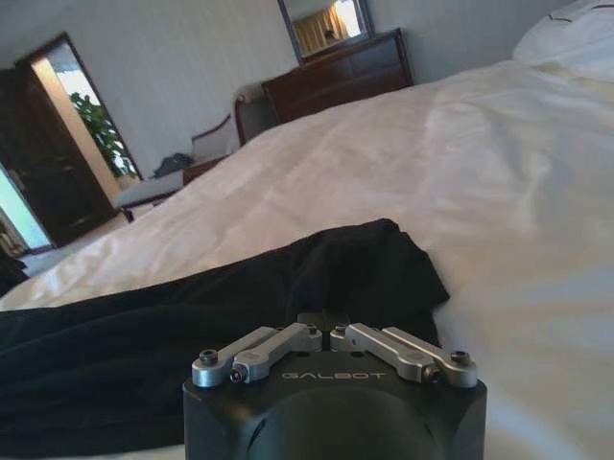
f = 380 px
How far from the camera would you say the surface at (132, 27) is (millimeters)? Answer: 3606 mm
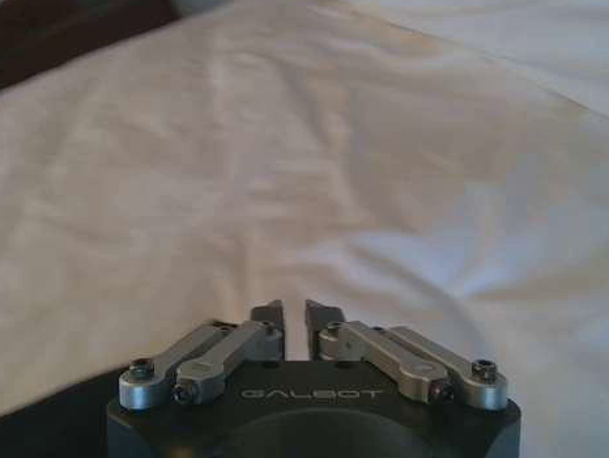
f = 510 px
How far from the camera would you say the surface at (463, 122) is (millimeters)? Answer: 480 mm
